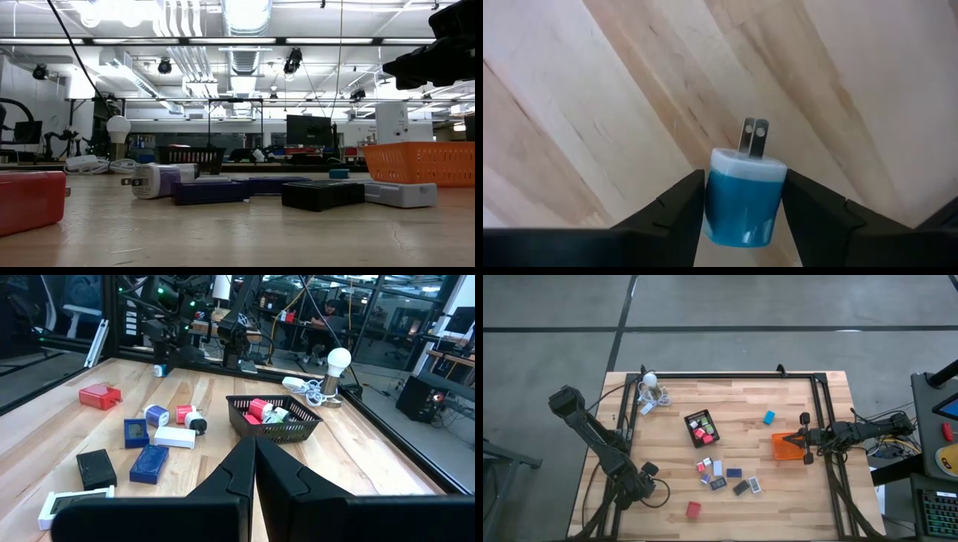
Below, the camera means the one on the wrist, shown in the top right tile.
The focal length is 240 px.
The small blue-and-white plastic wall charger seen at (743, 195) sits 21 millimetres from the gripper's fingertips.
